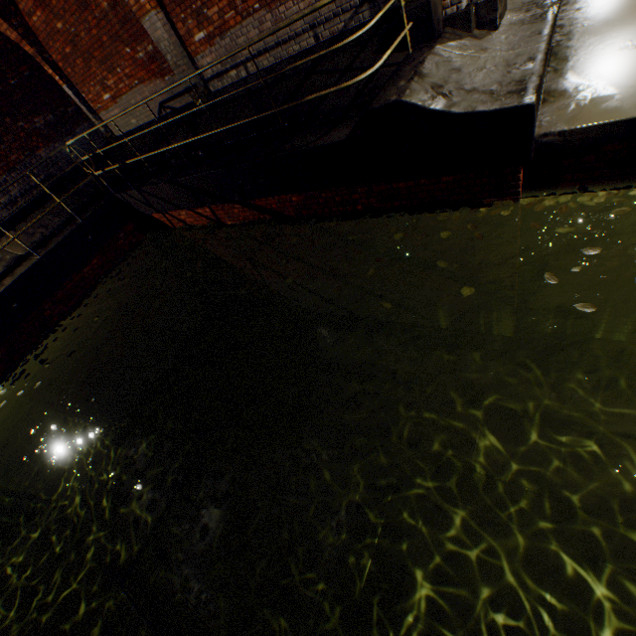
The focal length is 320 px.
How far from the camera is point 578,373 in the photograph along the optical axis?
216 inches

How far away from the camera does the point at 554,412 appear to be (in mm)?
5512

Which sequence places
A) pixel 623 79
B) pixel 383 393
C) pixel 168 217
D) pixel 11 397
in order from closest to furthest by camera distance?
pixel 623 79 < pixel 383 393 < pixel 168 217 < pixel 11 397

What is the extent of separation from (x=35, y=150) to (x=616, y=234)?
12.7 meters

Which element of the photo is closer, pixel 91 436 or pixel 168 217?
pixel 168 217

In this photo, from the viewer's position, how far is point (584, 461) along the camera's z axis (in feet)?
16.8

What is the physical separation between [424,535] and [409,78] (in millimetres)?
6993

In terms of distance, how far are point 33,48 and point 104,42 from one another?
2.46 meters

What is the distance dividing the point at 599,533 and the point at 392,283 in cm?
498

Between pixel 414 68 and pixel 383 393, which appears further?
pixel 383 393

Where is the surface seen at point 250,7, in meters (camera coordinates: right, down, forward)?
(-1.17, -5.41, 5.54)

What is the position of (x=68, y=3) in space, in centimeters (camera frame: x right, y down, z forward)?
(-549, -691, 699)

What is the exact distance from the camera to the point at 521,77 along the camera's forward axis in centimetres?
349

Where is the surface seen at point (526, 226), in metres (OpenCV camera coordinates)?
(2.88, -1.27, 4.41)

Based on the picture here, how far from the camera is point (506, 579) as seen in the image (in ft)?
16.1

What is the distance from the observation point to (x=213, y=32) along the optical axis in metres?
6.15

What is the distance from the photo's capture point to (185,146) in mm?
7523

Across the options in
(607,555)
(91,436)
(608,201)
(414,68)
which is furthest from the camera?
(91,436)

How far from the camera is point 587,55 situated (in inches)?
140

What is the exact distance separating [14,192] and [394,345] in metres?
10.5

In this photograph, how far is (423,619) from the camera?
196 inches

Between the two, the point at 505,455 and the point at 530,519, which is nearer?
the point at 530,519

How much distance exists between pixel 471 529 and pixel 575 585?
1.40 m
